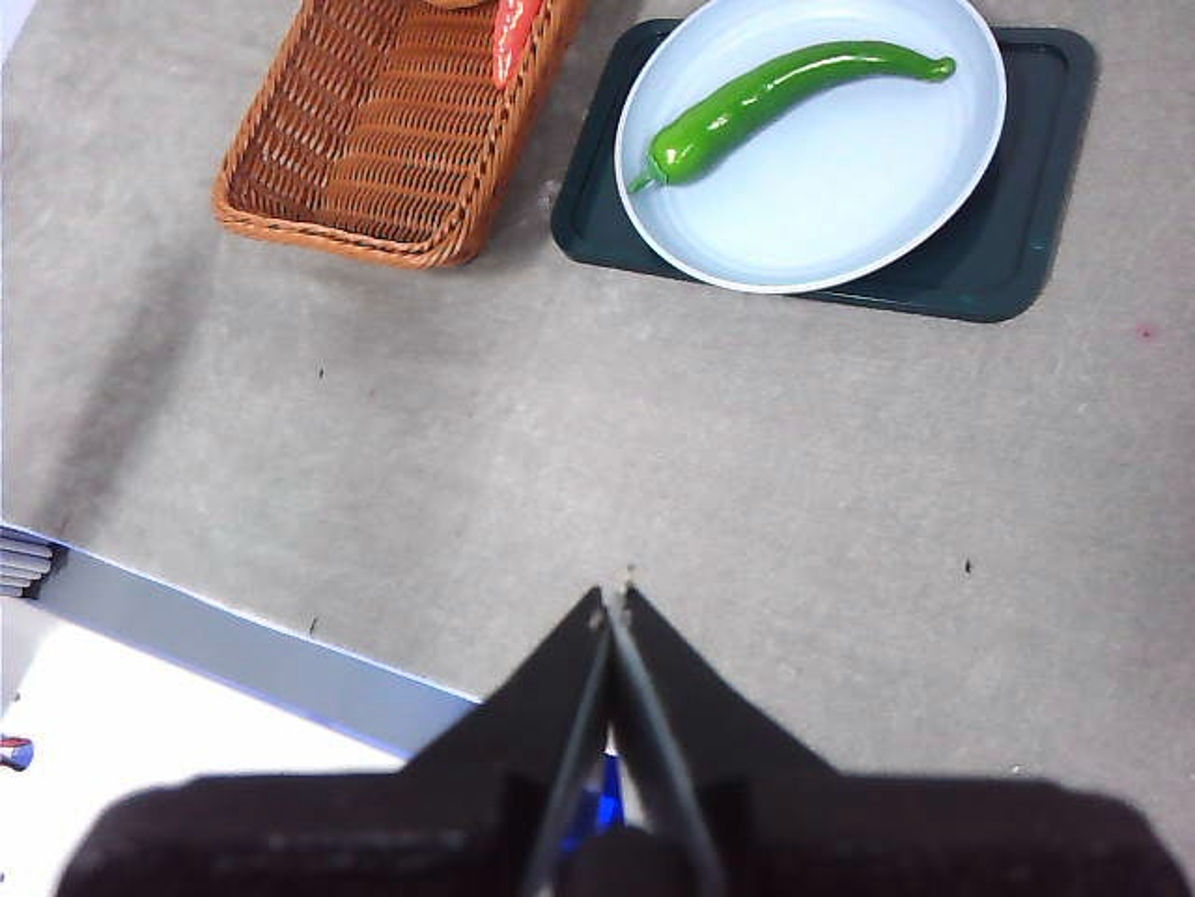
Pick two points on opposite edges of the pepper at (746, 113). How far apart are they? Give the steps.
True span ~ 14.1 cm
Endpoints: (649, 153), (908, 48)
Span in the image = sqrt((908 - 649)**2 + (153 - 48)**2) = 279 px
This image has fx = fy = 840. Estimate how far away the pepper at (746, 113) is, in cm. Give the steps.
Depth = focal length * true span / span in the image = 840 * 14.1 / 279 = 42.5 cm
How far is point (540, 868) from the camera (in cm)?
7.4
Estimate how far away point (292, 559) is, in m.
0.50
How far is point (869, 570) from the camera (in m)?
0.39
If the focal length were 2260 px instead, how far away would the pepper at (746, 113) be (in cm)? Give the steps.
Depth = focal length * true span / span in the image = 2260 * 14.1 / 279 = 114.2 cm
